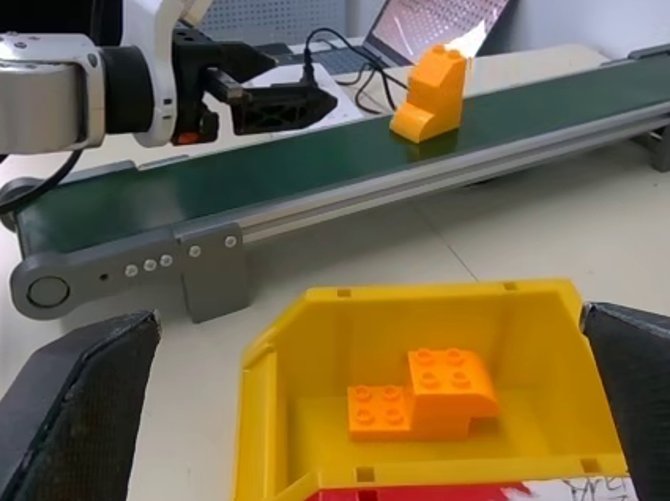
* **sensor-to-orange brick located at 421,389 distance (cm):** 32.7
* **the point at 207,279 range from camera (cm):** 40.8
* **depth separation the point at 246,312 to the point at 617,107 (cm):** 12.8
